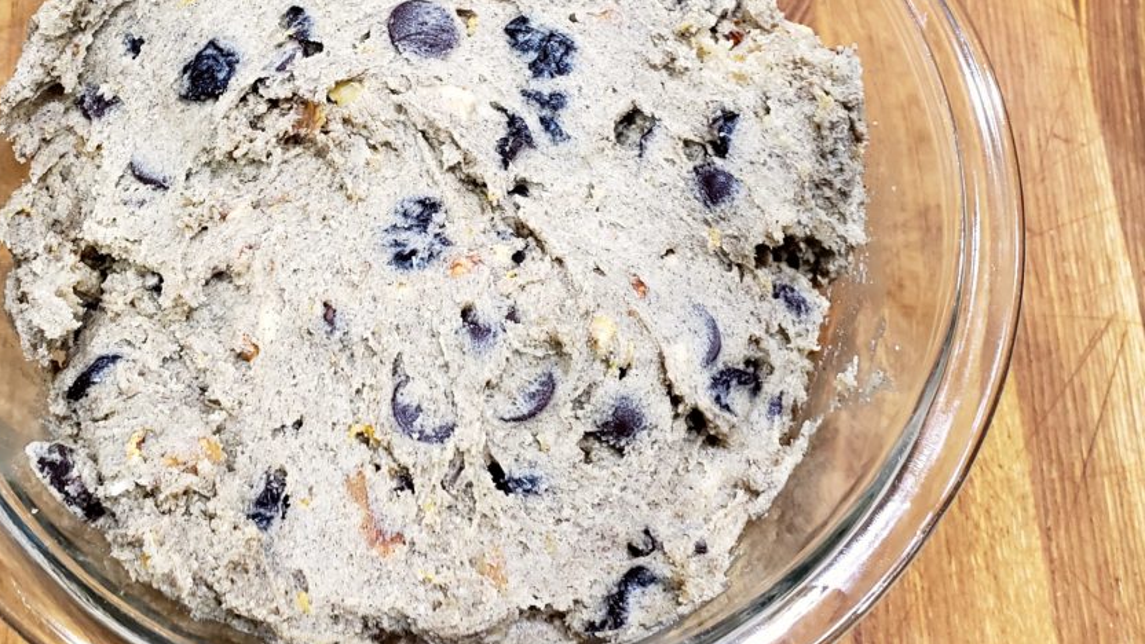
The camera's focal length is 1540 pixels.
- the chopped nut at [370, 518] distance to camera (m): 0.269
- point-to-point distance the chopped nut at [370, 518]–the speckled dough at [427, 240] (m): 0.051
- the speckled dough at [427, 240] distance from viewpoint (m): 0.279
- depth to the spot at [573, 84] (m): 0.287
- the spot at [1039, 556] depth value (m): 0.298
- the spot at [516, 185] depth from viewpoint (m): 0.281
